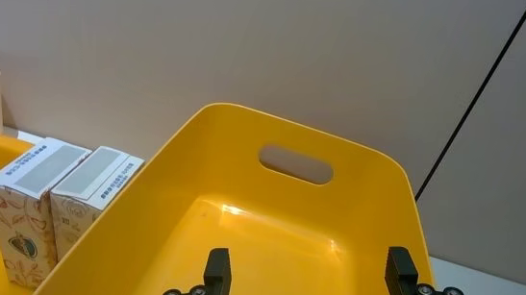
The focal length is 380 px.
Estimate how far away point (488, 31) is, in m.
0.317
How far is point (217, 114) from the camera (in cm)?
36.5
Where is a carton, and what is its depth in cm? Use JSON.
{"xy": [18, 188], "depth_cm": 22.9}
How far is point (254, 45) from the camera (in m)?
0.352
